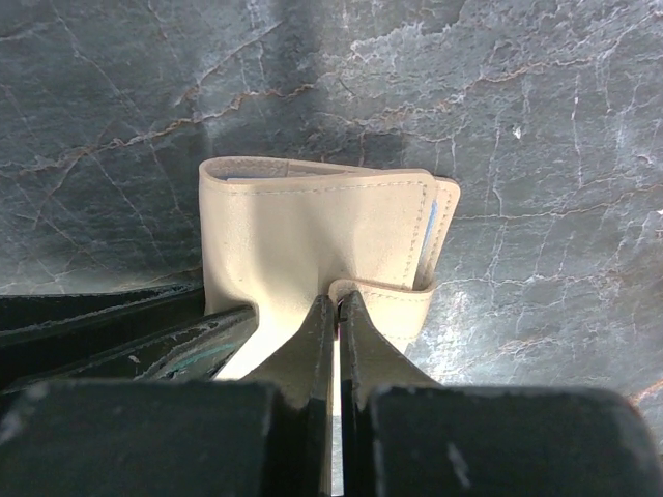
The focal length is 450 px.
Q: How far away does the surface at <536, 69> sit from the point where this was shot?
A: Approximately 5.2 inches
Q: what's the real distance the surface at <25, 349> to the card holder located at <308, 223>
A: Approximately 3.0 inches
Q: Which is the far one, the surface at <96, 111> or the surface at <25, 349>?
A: The surface at <96, 111>
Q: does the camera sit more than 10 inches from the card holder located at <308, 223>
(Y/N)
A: N
